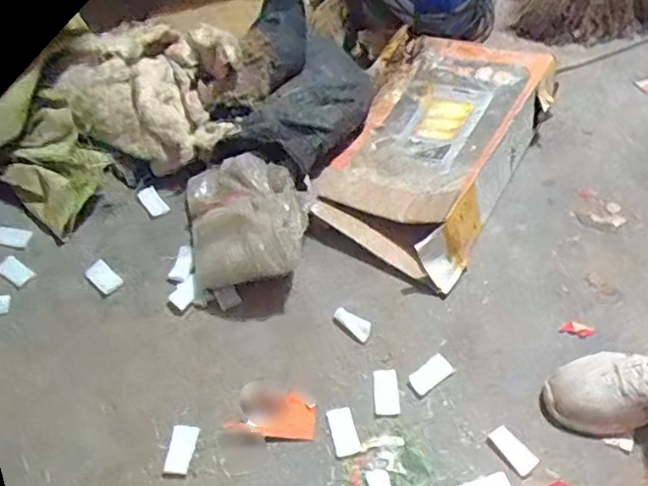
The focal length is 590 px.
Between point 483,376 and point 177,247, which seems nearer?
point 483,376

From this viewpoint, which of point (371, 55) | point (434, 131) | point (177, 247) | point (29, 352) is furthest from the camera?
point (371, 55)

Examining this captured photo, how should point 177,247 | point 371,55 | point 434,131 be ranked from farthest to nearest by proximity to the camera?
point 371,55, point 434,131, point 177,247

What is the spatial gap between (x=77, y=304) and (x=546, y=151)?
3.140 ft

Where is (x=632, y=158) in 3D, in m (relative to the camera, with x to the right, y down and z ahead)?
(0.634, -0.173, 1.207)

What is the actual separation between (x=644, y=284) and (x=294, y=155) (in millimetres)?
642

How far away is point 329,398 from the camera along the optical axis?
89.6cm

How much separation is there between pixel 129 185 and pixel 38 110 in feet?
0.68

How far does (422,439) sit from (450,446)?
41 millimetres

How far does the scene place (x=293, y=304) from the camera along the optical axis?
99.9 centimetres

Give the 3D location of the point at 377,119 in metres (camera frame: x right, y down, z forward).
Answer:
(0.112, -0.259, 1.231)

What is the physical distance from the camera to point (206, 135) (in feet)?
3.62

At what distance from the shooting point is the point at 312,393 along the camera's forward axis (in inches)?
35.53

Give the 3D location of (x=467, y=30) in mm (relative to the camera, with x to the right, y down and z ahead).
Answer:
(355, -527, 1456)

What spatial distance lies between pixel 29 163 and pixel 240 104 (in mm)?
398

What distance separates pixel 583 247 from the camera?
105.0 centimetres

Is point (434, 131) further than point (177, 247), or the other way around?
point (434, 131)

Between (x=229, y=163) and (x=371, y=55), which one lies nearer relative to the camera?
(x=229, y=163)

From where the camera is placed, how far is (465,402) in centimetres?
89.0

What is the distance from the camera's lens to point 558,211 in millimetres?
1116

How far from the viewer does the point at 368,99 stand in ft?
3.92

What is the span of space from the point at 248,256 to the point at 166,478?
0.34 meters

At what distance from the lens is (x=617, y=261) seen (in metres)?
1.03
